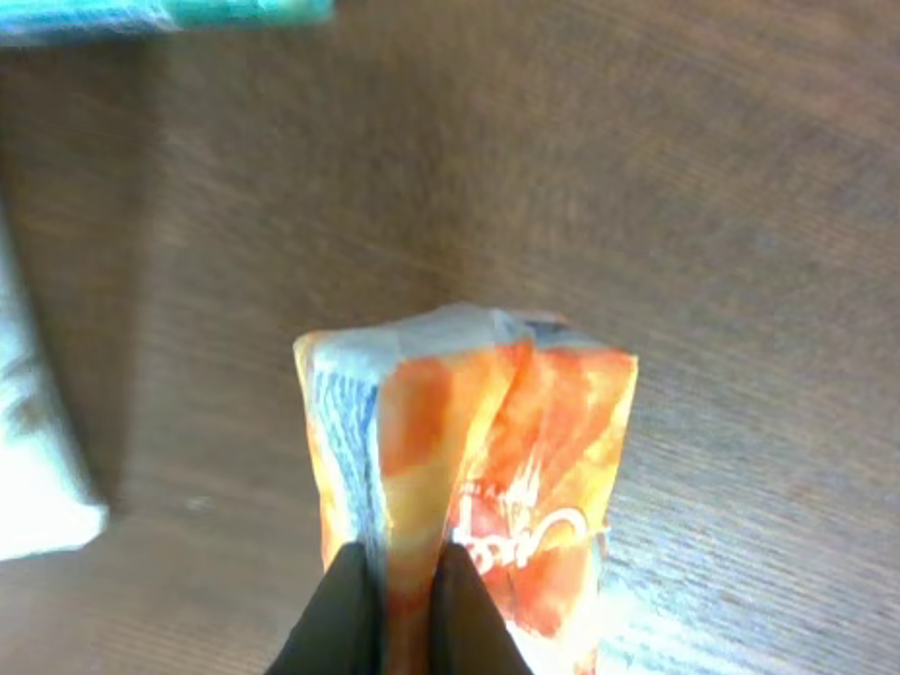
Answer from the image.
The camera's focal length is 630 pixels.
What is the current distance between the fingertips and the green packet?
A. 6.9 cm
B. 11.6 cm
B

